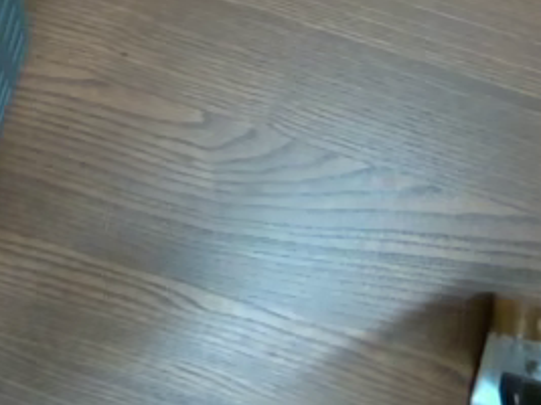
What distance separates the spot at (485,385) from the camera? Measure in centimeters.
49.3 cm
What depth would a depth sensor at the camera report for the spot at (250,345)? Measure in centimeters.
47.8 cm
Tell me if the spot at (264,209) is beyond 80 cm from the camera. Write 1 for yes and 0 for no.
0
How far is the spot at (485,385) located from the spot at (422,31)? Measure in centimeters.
27.1 cm
